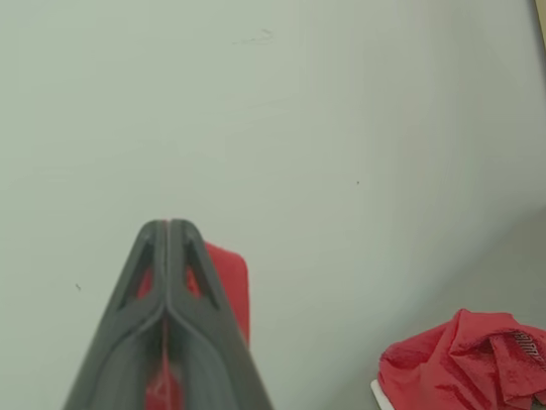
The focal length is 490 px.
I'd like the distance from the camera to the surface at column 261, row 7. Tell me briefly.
Approximately 83.2 cm.
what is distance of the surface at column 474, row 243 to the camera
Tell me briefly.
127.2 cm, roughly.
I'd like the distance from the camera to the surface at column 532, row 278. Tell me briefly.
The depth is 94.2 cm.
